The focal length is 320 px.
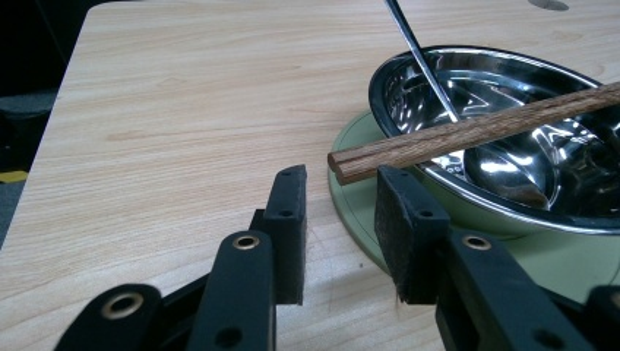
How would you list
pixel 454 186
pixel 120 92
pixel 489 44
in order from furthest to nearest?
pixel 489 44 → pixel 120 92 → pixel 454 186

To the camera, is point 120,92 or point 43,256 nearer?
point 43,256

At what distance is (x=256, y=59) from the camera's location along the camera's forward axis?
0.876 feet

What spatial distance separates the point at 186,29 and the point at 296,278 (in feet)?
0.959

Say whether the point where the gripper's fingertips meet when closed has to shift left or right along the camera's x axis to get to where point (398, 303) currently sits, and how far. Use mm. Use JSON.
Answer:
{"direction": "right", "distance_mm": 28}

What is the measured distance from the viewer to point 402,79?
6.90 inches

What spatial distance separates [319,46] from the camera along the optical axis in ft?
0.957

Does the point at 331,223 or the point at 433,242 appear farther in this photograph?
the point at 331,223

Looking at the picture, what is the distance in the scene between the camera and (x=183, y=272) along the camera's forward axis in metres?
0.139

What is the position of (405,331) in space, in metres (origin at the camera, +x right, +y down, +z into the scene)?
(0.039, 0.063, 0.128)

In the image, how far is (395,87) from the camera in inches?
6.69

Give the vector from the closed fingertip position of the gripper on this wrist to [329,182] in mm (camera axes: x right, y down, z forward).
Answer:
(1, -3, 64)

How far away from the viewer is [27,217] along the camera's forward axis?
15.2cm

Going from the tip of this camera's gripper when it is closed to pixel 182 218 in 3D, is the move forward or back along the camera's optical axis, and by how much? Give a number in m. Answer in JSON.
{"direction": "forward", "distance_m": 0.045}

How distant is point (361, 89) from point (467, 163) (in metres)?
0.107

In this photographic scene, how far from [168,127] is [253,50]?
117mm

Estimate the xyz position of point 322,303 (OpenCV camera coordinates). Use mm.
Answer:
(6, 54, 133)

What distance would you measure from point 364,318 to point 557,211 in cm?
10.9

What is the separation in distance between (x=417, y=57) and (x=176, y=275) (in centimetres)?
16.8

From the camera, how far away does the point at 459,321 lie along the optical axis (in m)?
0.067

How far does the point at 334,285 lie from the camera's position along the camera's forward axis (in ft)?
0.455

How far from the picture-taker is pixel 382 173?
3.60 inches

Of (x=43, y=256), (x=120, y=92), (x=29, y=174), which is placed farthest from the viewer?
(x=120, y=92)

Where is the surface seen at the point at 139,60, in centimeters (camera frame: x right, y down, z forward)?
(-13.6, -9.2, 25.4)

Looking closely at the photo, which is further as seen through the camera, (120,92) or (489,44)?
(489,44)

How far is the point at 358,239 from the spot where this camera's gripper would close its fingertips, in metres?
0.048

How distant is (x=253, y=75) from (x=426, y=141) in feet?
0.595
